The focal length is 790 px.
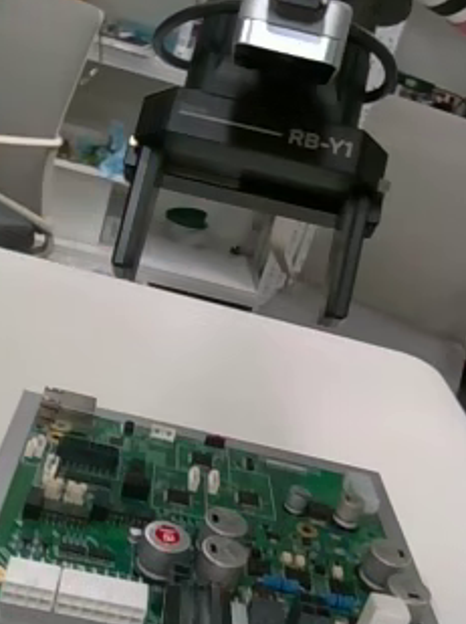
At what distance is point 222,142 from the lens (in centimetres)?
35.8

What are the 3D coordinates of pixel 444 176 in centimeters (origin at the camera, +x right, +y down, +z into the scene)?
(51.1, -32.3, 196.6)

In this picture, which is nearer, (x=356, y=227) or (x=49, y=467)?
(x=49, y=467)

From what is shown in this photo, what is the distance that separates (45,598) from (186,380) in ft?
1.782

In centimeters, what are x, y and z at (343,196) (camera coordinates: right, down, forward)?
(5.2, -5.3, 38.1)

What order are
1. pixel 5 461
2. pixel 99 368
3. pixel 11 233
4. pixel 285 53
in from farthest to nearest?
pixel 11 233 > pixel 99 368 > pixel 5 461 > pixel 285 53

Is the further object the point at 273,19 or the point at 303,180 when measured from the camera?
the point at 303,180

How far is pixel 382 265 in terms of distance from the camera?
198.3 centimetres

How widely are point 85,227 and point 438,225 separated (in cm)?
121.8

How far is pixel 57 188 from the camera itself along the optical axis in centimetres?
262.6

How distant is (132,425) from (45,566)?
122 millimetres

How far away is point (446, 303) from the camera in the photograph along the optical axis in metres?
2.003

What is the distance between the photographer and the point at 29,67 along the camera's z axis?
189.1cm

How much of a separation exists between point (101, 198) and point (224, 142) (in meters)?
2.343

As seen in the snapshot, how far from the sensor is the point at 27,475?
1.103 feet

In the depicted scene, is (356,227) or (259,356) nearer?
(356,227)

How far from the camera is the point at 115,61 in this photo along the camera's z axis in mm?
2493

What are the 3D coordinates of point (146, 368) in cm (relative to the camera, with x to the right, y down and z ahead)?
(-8.8, 5.8, 80.2)

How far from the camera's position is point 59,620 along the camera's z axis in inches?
10.19

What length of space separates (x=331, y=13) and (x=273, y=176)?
84 millimetres

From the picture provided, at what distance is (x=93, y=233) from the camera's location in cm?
268.4

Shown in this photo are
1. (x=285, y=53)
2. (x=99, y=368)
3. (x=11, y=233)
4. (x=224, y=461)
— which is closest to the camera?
(x=285, y=53)

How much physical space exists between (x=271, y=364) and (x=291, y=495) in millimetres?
556
